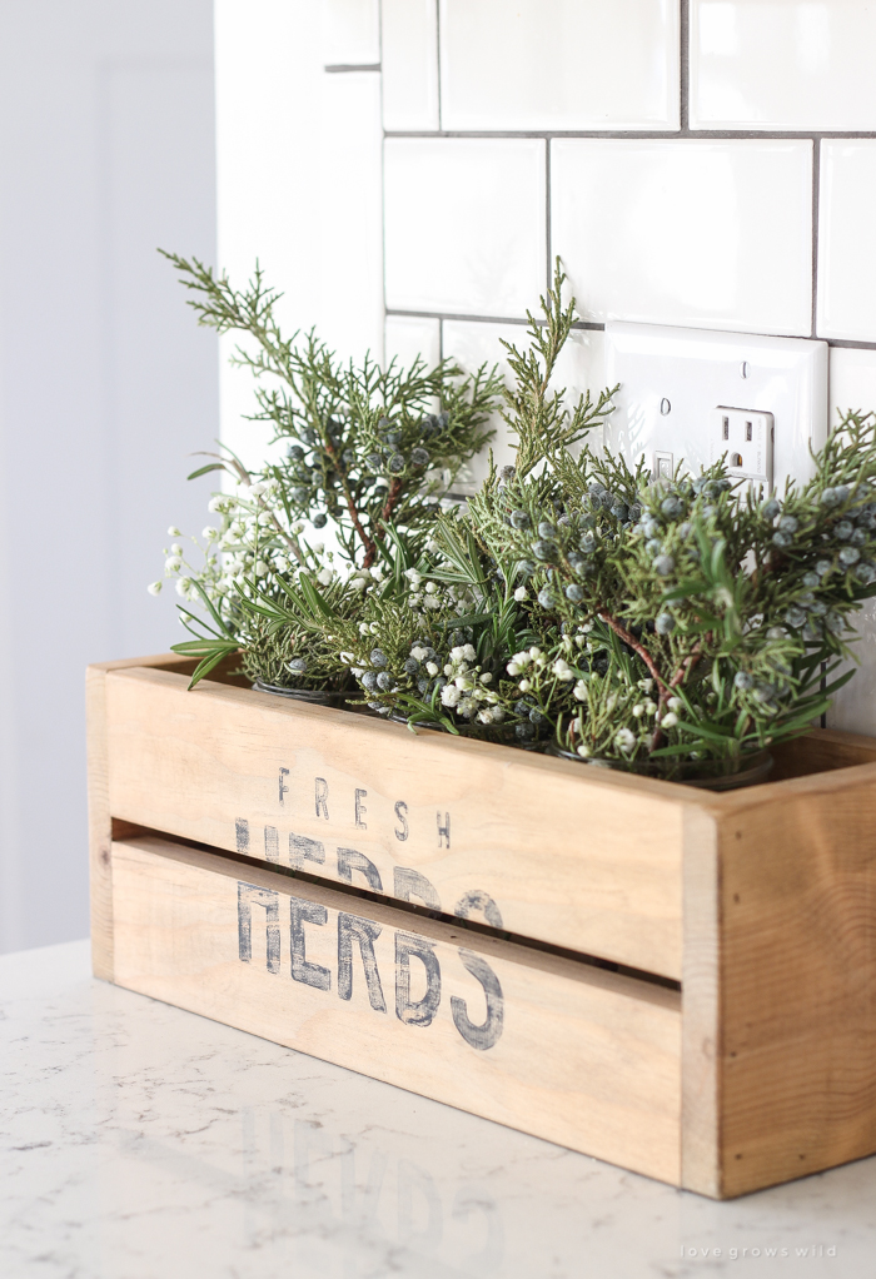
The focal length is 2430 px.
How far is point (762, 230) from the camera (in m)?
0.930
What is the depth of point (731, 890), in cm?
81.8
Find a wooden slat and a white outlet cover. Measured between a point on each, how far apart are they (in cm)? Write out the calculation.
Wooden slat: at (404, 807), depth ~ 91.0 cm
White outlet cover: at (708, 383), depth ~ 95.8 cm
Offset across the image ~ 20.3 cm
Depth offset = 95.8 - 91.0 = 4.8 cm
Distance = sqrt(offset across the image**2 + depth offset**2) = sqrt(20.3**2 + 4.8**2) = 20.9 cm
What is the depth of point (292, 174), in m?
1.154
